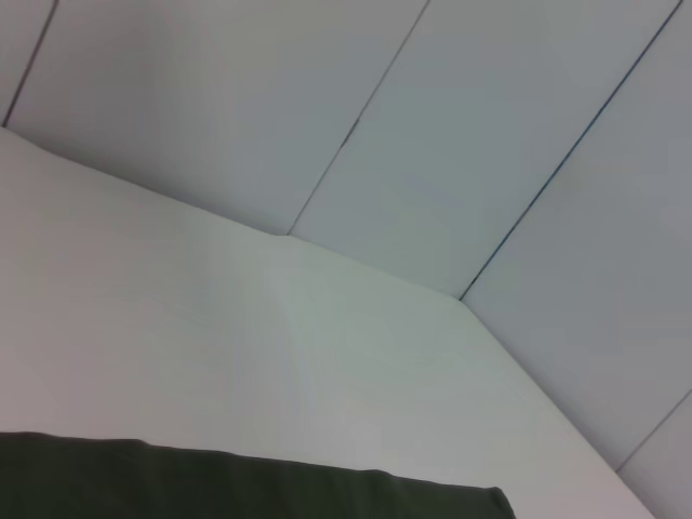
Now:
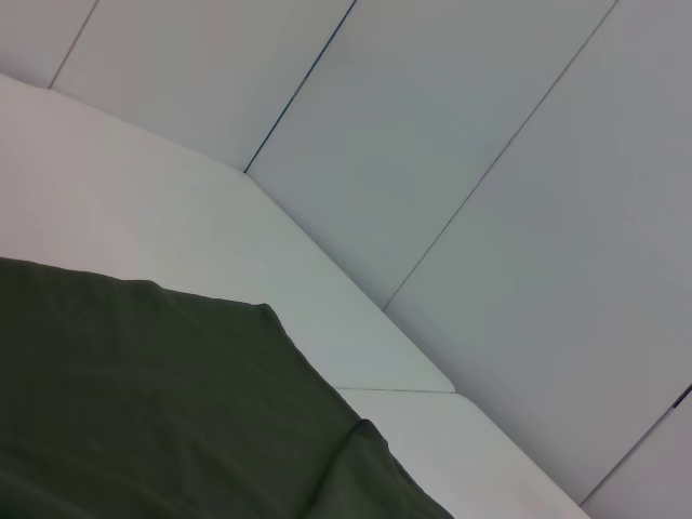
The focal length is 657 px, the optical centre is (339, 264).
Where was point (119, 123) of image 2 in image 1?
[346, 262]
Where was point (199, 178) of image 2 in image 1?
[419, 316]
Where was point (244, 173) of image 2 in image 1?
[460, 301]
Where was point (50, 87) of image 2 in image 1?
[289, 233]
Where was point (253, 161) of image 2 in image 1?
[469, 289]
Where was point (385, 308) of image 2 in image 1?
[619, 470]
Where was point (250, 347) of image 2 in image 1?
out of view
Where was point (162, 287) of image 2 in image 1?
[392, 474]
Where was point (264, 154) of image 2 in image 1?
[481, 281]
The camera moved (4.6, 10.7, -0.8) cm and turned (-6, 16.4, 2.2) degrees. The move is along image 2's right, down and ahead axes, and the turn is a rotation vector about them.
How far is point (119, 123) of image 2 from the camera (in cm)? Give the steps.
Same point in image 1: (346, 262)
Lens distortion: small
With the camera's turn undone = (346, 262) rotated by (6, -16.4, -2.2) degrees = (151, 194)
Parallax in y = 194 - 123 = 71 px
Pixels from centre = 194 - 264 = -70 px
Depth = (focal length × move down - pixels from centre × move ahead) / parallax = (657 × 10.7 - (-70) × (-0.8)) / 71 = (7029.9 - 56) / 71 = 6973.9 / 71 = 98.2 cm
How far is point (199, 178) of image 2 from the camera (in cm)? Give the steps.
Same point in image 1: (419, 316)
Lens distortion: small
With the camera's turn undone = (419, 316) rotated by (6, -16.4, -2.2) degrees = (230, 247)
Parallax in y = 247 - 178 = 69 px
Pixels from centre = 247 - 264 = -17 px
Depth = (focal length × move down - pixels from centre × move ahead) / parallax = (657 × 10.7 - (-17) × (-0.8)) / 69 = (7029.9 - 13.6) / 69 = 7016.3 / 69 = 101.7 cm
